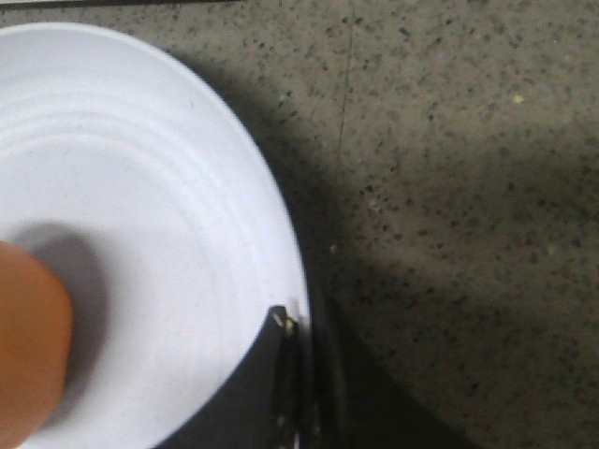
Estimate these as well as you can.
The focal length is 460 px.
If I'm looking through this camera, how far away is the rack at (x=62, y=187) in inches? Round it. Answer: I don't see the rack anywhere in the frame.
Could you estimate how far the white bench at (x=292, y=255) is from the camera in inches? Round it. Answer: I don't see the white bench anywhere in the frame.
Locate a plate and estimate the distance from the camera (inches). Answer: (x=140, y=186), 6 in
